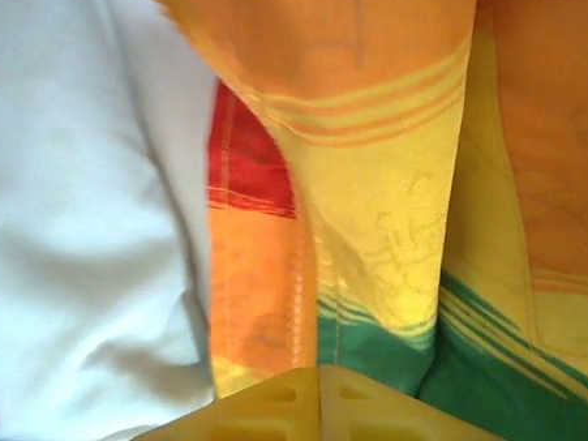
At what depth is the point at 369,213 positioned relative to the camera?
0.298 feet

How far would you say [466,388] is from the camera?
0.113 metres

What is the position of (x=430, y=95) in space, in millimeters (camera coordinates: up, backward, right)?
(19, -75, 20)

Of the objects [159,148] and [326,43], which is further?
[159,148]

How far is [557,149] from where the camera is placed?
79 mm

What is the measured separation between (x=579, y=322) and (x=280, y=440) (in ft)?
0.194

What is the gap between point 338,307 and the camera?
119mm

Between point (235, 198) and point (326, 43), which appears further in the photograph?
point (235, 198)

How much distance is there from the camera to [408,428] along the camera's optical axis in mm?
71

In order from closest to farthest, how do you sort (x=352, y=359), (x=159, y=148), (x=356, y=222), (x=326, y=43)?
(x=326, y=43) → (x=356, y=222) → (x=352, y=359) → (x=159, y=148)

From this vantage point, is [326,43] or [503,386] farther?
[503,386]

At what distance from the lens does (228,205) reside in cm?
13.1

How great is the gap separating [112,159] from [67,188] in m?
0.015

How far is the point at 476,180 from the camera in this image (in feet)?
0.299

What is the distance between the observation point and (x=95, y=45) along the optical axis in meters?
0.134

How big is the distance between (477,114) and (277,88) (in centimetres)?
3.4

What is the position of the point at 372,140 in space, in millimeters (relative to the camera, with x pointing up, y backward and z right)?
(13, -81, 12)

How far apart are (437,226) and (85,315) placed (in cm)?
11.3

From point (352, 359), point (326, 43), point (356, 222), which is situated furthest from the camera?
point (352, 359)

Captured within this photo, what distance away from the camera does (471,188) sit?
0.093 meters

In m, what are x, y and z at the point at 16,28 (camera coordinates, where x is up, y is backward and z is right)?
(0.047, -0.125, -0.067)

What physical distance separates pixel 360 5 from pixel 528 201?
1.78 inches

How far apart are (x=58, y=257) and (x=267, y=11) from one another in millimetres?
109
